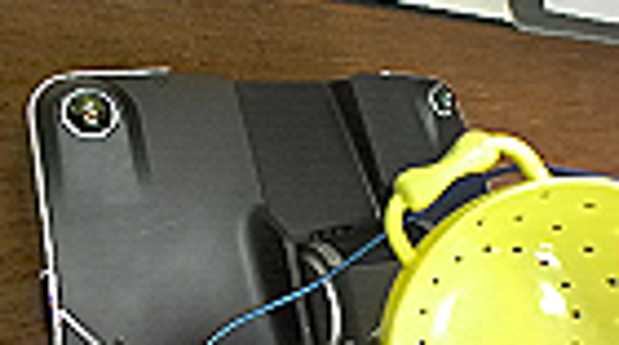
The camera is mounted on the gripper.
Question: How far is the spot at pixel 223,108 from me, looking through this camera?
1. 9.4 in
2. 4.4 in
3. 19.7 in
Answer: 3

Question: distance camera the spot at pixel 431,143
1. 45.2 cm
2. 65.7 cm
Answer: 2

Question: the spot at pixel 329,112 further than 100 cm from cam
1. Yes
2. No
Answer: 2

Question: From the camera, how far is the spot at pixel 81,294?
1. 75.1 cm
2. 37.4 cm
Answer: 2

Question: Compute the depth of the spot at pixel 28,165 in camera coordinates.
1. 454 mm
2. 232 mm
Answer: 1

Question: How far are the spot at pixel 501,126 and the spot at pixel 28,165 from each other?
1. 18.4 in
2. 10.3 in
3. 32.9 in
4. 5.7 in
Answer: 3

